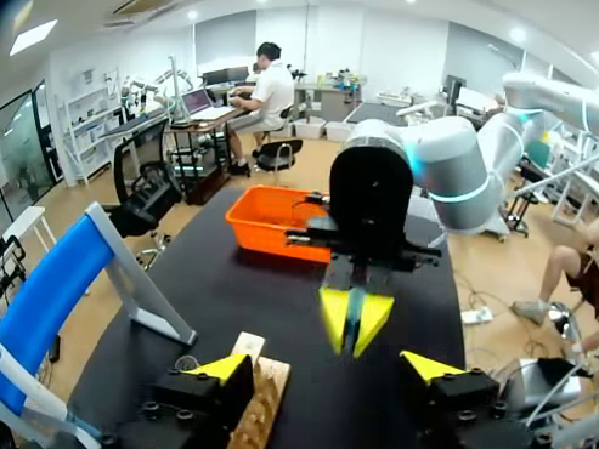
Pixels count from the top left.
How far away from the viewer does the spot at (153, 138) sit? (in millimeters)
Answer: approximately 1200 millimeters
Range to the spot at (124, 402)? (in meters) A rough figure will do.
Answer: approximately 0.28 meters
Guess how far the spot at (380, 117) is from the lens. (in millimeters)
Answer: approximately 1846 millimeters
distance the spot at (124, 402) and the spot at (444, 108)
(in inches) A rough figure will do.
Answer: approximately 189 inches
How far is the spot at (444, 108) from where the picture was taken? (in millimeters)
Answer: approximately 3542 millimeters
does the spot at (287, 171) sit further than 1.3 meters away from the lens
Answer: yep
